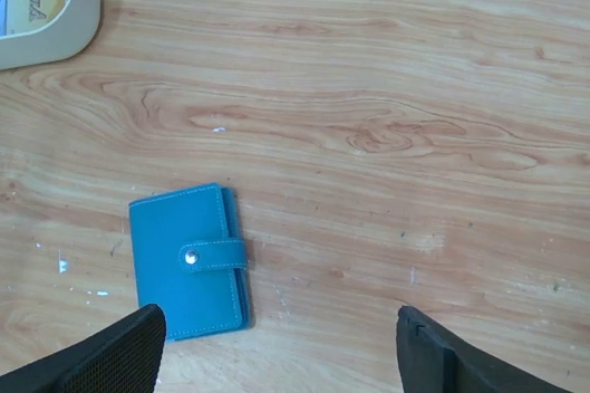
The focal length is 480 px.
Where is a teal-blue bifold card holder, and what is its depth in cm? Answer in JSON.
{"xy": [190, 256], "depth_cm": 33.0}
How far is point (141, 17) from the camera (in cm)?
39.7
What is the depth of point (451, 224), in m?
0.33
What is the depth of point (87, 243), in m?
0.37
